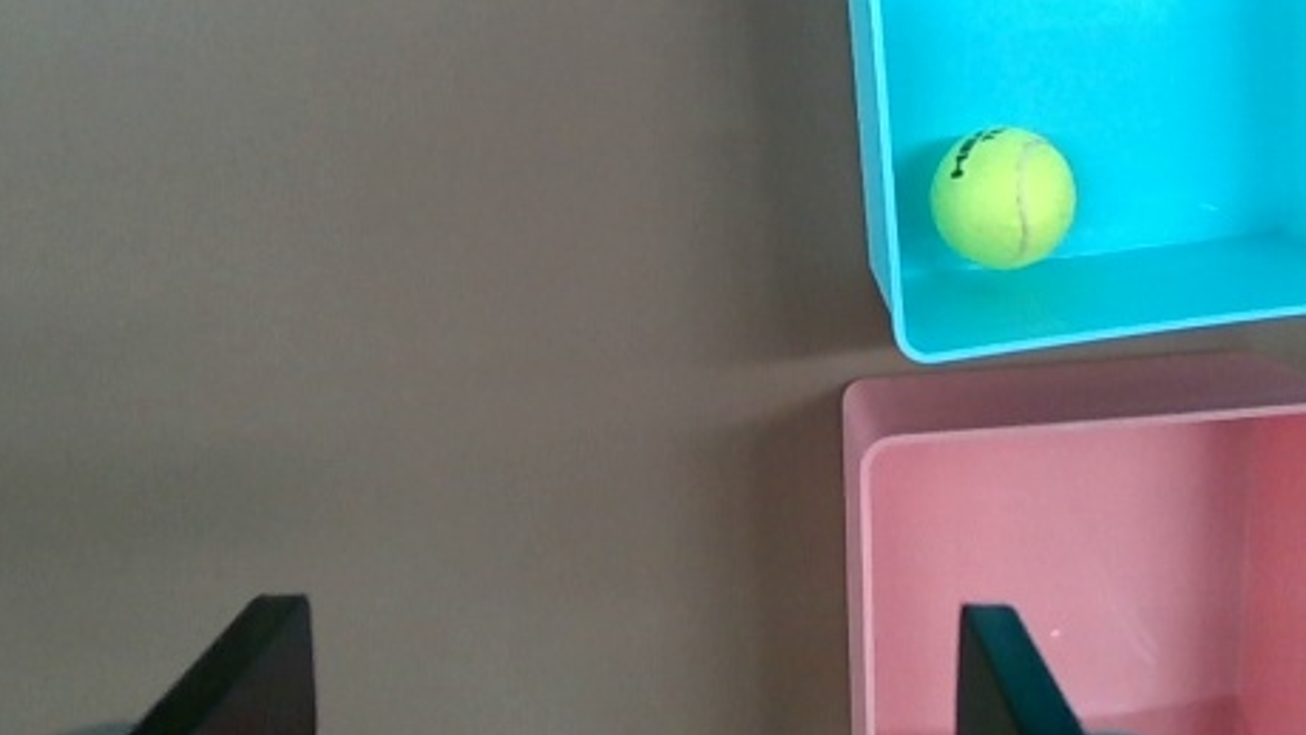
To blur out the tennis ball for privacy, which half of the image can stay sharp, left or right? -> left
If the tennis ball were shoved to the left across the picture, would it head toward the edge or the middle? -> the middle
